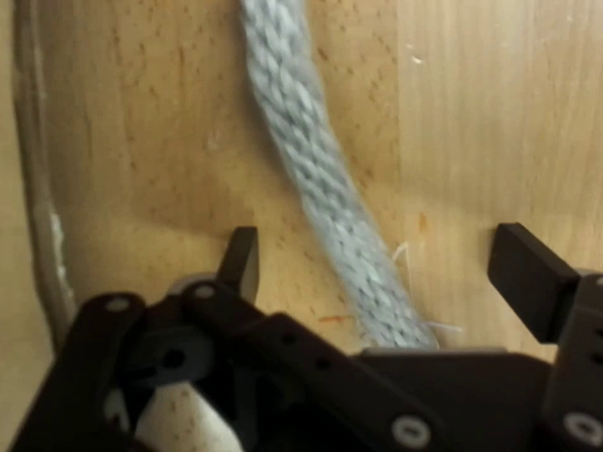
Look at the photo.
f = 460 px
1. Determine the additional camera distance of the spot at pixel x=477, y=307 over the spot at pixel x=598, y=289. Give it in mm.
47
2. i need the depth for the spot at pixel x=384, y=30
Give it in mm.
151
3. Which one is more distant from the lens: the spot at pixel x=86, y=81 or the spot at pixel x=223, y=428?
spot at pixel x=223, y=428
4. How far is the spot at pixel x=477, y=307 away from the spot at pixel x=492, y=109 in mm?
68
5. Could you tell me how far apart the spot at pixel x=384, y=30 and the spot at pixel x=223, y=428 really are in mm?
148
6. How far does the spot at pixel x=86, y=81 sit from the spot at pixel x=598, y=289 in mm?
156
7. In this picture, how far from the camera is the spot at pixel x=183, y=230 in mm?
150
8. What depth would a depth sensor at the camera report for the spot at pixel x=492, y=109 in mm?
156
